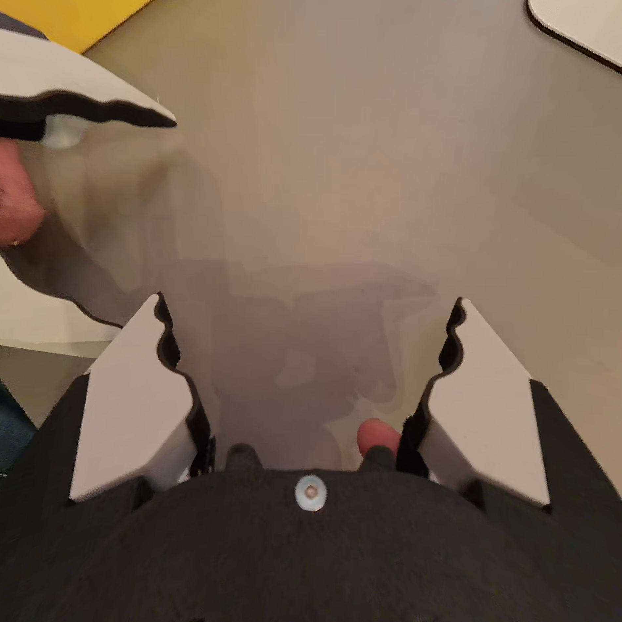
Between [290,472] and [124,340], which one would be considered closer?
[290,472]

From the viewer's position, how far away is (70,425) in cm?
6.4

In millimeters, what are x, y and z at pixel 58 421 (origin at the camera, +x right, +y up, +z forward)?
(-63, -27, 65)

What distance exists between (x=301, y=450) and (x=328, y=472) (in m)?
0.100

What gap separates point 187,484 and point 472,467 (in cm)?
5.9

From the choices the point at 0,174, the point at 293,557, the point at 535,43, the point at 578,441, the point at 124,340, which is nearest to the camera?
the point at 293,557

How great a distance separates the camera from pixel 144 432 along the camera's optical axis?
6.3 centimetres

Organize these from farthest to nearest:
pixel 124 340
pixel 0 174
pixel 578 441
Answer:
pixel 0 174, pixel 124 340, pixel 578 441

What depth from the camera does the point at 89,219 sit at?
6.77 inches

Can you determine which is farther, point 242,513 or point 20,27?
point 20,27

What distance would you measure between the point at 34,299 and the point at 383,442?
0.153 meters

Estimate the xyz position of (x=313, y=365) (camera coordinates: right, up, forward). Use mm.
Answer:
(1, -31, 150)

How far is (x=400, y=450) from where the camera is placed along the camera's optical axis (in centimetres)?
13.7

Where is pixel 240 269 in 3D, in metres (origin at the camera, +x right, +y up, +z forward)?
(-0.043, 0.026, 0.162)

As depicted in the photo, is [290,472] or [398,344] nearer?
[290,472]

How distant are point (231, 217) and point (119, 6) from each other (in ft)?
0.604

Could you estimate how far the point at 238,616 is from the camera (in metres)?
0.037

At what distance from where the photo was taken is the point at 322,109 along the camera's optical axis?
0.180 m

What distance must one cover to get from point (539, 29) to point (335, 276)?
226 mm

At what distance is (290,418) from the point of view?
0.146m

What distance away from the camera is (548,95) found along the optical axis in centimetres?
17.4

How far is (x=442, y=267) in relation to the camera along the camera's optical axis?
0.157 m

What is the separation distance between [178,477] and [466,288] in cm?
16.1
